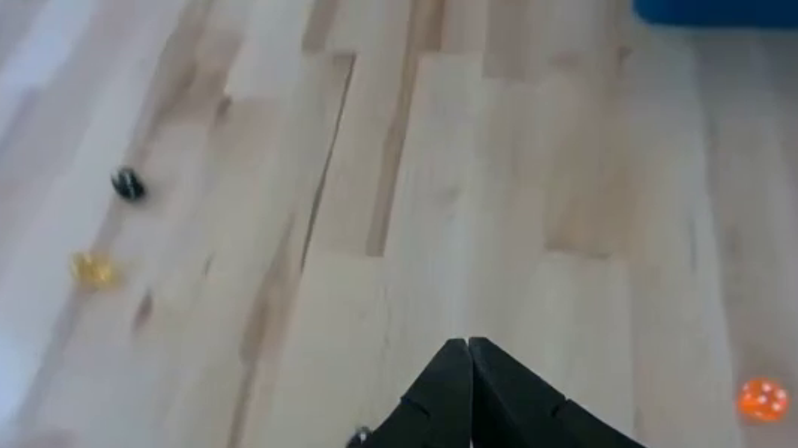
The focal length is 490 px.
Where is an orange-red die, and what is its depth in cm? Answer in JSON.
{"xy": [765, 396], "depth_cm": 22.3}
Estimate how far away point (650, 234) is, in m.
0.264
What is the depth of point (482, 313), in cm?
25.2
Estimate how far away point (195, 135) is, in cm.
31.5
